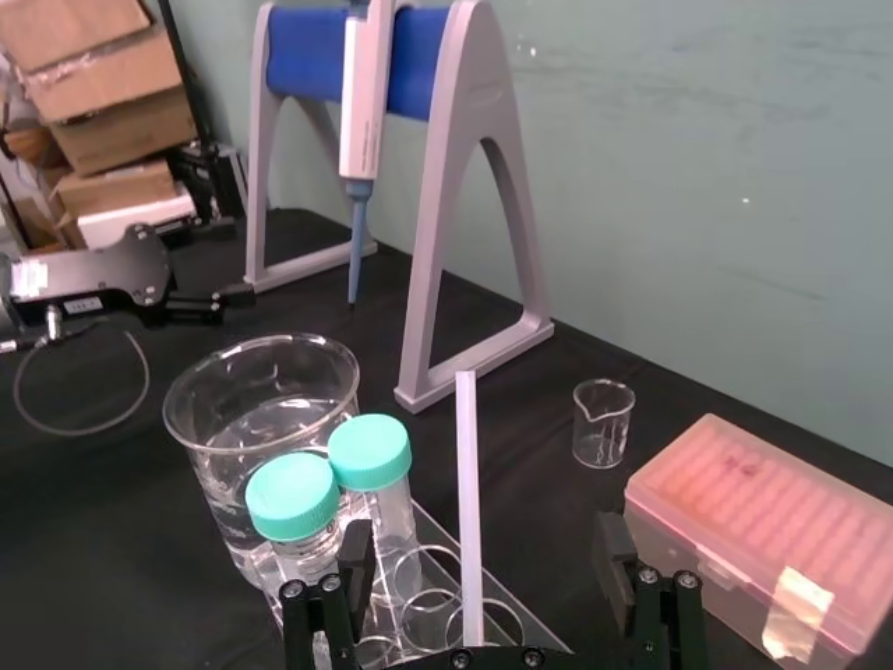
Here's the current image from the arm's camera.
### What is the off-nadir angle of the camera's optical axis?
~57 deg

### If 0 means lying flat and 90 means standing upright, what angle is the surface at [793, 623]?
~90 deg

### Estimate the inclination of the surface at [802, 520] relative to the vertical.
~89 deg

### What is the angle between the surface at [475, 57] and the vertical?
~0 deg

